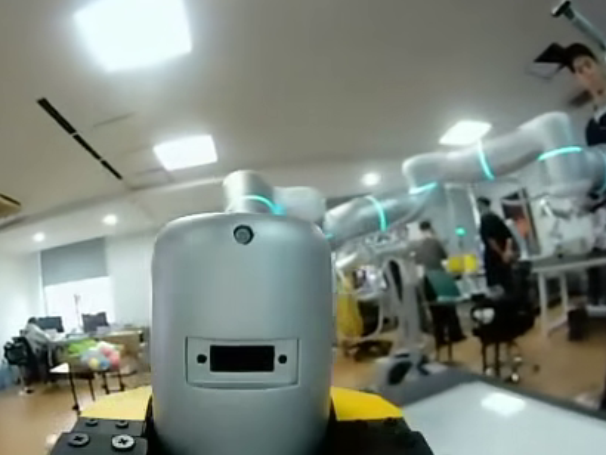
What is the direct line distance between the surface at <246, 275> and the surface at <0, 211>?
Best guess: 4.60 meters.
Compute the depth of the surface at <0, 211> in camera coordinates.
Estimated at 2.62 meters.
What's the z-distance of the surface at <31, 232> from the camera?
About 3.43 meters.
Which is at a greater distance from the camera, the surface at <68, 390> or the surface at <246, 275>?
Probably the surface at <68, 390>.
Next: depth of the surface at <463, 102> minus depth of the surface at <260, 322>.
Around 3.06 meters deeper.
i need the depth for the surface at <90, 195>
That's 3.31 meters.
